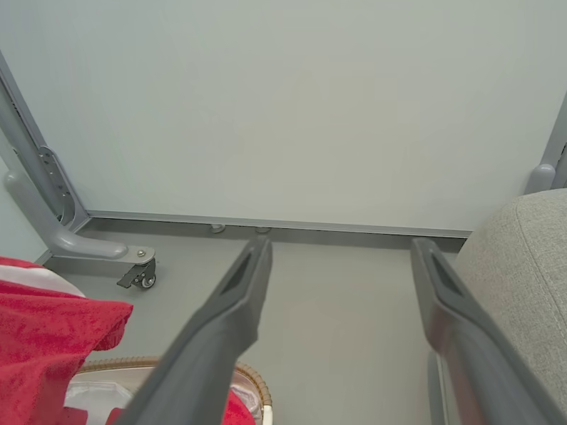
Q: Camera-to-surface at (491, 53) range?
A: Around 477 millimeters.
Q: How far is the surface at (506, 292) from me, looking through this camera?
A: Around 275 millimeters.
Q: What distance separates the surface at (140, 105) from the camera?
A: Around 662 millimeters.
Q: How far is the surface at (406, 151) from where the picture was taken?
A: Around 592 millimeters.
